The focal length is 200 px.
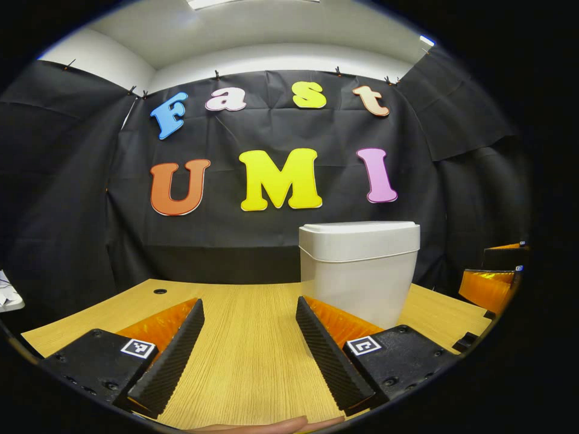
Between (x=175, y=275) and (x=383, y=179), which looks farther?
(x=383, y=179)

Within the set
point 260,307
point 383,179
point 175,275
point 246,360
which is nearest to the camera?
point 246,360

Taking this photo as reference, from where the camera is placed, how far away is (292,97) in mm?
834

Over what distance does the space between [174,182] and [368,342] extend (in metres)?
0.869

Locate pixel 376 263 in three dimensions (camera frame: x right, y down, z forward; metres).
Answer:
(0.124, 0.071, 0.244)

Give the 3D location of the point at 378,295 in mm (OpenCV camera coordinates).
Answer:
(141, 130, 249)

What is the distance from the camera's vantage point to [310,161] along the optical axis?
801mm

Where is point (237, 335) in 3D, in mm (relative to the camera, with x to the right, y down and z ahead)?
(-100, 296, 337)

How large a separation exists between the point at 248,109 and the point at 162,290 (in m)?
0.985

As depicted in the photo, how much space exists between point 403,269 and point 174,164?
2.984ft

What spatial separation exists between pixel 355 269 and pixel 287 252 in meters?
0.484

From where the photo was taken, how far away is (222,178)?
0.755 meters

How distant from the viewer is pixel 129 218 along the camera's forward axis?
2.056 feet

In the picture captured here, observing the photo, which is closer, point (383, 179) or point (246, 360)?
point (246, 360)

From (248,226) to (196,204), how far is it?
9.48 inches

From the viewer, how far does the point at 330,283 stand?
24.0 cm

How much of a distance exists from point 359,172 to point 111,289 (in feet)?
4.286

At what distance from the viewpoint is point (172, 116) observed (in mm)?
746

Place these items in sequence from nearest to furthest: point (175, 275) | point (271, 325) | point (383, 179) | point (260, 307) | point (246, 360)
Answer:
point (246, 360) → point (271, 325) → point (260, 307) → point (175, 275) → point (383, 179)

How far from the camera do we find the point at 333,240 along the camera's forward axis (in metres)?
0.238

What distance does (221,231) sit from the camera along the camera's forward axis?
70.4 centimetres

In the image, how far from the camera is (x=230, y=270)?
68.5 centimetres
